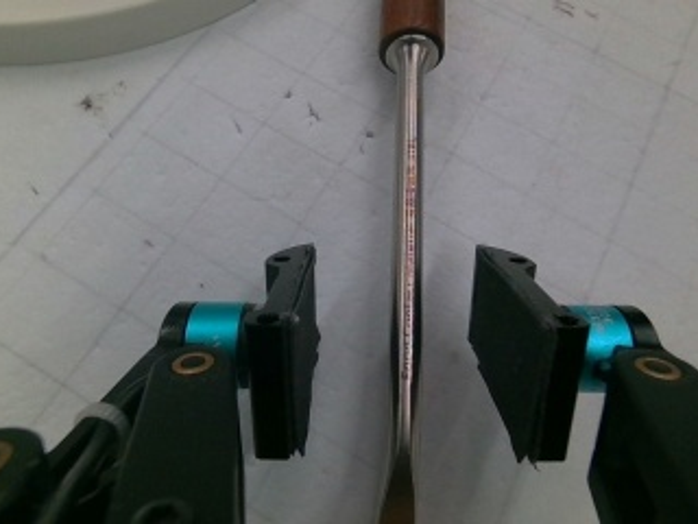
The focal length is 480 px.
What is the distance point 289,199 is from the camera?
0.122 metres

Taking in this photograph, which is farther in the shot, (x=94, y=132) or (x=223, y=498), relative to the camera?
(x=94, y=132)

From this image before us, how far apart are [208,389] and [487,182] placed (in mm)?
96

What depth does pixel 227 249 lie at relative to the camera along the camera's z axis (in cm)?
11.7

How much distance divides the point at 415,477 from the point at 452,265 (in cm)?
5.1

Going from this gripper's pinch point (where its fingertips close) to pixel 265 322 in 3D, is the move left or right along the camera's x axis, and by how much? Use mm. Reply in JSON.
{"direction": "left", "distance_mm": 22}

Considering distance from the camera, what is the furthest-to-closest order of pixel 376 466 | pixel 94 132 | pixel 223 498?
pixel 94 132 → pixel 376 466 → pixel 223 498

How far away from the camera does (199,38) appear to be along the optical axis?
0.449ft

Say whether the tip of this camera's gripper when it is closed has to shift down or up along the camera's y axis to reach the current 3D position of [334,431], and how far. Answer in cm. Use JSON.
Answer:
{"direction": "down", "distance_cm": 3.0}

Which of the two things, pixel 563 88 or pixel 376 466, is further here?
pixel 563 88

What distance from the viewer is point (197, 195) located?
0.396 ft

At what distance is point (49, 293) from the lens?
0.358ft

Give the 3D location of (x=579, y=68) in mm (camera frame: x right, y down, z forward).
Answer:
(71, -60, 146)

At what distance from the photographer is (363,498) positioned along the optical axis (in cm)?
10.1

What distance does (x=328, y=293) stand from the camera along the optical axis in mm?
115

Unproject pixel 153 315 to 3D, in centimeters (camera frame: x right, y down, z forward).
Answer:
(-4.5, 1.2, 11.0)

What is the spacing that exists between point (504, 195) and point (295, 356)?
3.23 inches

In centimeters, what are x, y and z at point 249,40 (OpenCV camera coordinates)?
(-2.9, -6.5, 13.8)

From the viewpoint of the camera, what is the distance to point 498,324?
0.084 meters

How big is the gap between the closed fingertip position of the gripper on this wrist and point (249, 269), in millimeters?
34

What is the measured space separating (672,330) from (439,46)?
0.093 m

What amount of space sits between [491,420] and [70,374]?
0.095 m

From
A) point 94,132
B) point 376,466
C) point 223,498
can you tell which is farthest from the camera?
point 94,132

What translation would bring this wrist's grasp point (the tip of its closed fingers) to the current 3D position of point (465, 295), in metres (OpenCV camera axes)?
(0.019, 0.001, 0.004)

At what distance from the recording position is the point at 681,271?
4.95 inches

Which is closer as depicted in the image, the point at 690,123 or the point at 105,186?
the point at 105,186

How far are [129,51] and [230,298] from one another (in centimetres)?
7.9
